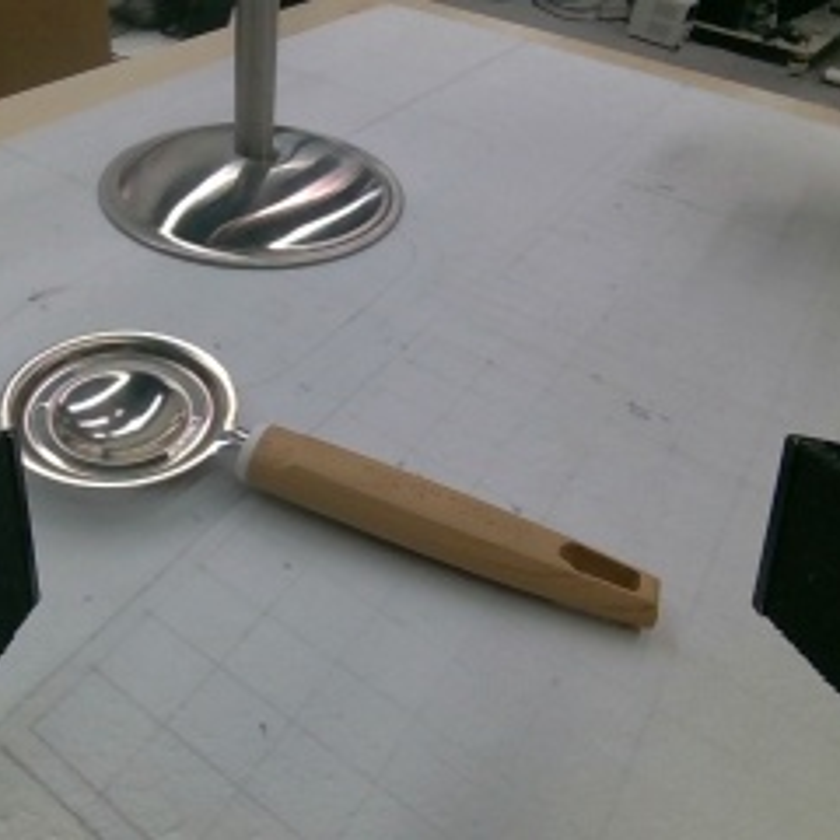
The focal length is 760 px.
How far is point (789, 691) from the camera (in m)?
0.20
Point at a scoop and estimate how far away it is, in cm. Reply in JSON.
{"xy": [120, 404], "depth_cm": 24.4}
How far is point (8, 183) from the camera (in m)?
0.36
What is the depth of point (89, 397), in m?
0.24
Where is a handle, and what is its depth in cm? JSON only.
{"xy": [320, 477], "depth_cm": 21.5}
